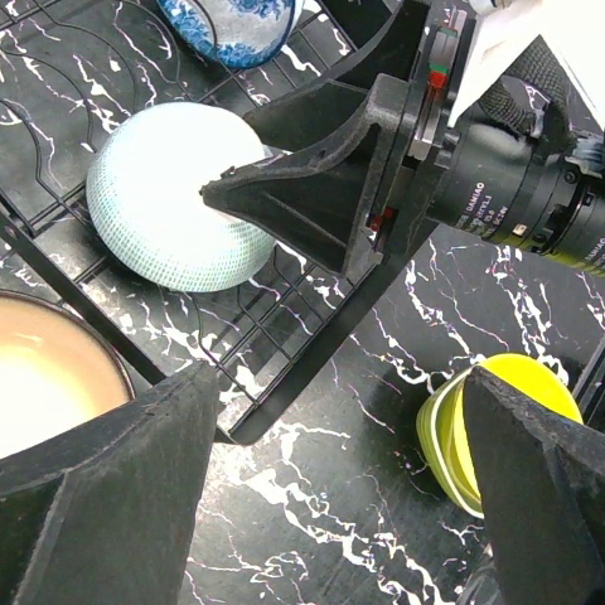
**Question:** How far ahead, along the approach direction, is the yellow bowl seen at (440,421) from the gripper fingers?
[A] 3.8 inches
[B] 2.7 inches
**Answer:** [A]

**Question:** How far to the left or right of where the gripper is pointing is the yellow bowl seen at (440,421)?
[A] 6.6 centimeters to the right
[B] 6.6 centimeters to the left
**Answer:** [A]

